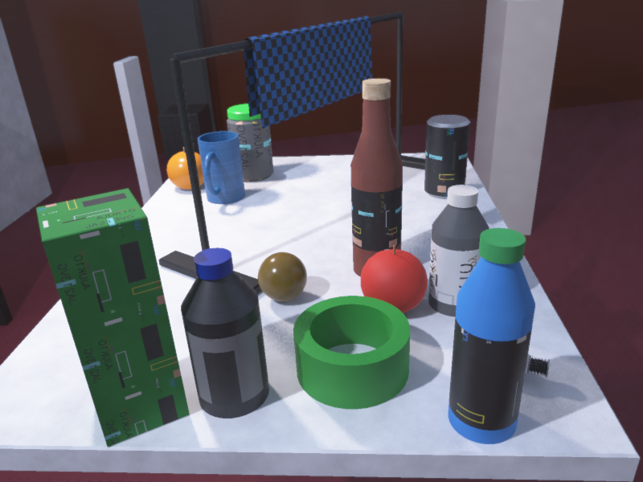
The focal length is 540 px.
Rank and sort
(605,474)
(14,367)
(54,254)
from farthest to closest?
1. (14,367)
2. (605,474)
3. (54,254)

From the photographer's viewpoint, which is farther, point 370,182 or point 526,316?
point 370,182

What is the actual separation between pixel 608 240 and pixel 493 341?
237.2 cm

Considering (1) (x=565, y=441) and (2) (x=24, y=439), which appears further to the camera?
(2) (x=24, y=439)

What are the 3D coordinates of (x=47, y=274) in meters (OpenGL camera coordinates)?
(-1.226, -0.149, -2.410)

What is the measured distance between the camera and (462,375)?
410mm

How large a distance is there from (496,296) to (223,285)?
20.5 cm

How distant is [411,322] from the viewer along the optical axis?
1.885 ft

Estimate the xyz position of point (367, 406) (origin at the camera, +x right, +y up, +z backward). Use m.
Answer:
(0.040, -0.144, -0.466)

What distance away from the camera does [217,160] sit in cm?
86.1

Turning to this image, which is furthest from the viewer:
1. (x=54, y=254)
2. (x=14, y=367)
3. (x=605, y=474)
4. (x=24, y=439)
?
(x=14, y=367)

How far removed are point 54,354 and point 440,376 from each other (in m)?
0.390

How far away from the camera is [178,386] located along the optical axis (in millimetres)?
451

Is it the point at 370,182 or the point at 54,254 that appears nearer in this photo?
the point at 54,254

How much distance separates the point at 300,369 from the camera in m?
0.484

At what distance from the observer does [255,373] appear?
45.7 cm

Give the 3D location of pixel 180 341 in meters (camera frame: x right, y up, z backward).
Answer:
(-0.148, -0.105, -0.565)

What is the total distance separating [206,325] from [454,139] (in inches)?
21.45

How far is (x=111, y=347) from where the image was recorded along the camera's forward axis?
1.339ft

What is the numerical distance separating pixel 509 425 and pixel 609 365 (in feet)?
4.940

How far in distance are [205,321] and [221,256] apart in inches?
2.06

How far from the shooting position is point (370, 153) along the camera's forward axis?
592 millimetres

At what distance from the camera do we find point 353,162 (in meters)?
0.611
